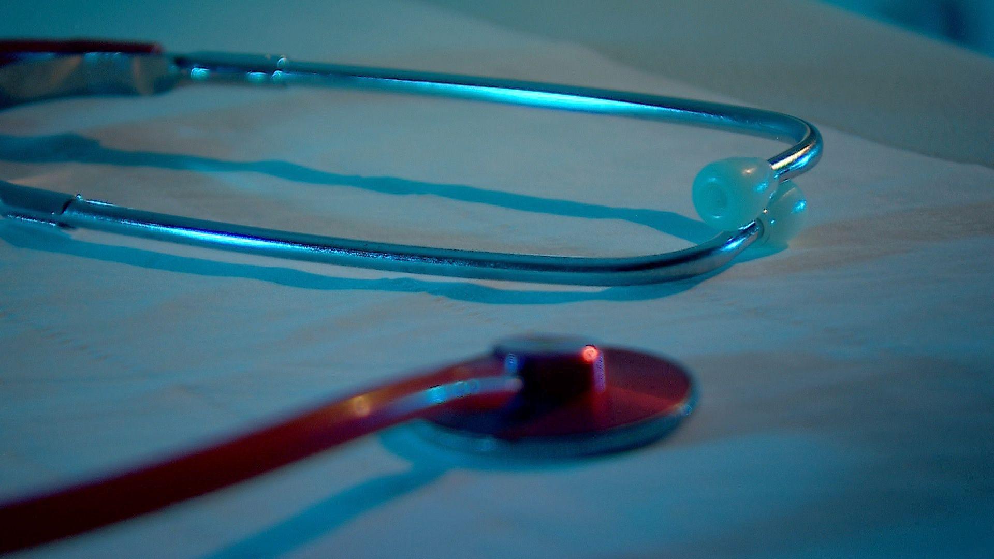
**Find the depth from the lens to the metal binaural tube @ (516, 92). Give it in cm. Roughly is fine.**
30

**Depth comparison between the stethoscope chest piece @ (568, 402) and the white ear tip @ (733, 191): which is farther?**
white ear tip

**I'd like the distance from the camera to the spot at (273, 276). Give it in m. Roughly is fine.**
0.25

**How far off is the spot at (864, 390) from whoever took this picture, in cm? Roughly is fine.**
20

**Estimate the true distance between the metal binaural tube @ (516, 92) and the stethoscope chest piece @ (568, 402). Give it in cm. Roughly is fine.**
13

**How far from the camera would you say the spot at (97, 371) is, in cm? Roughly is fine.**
22

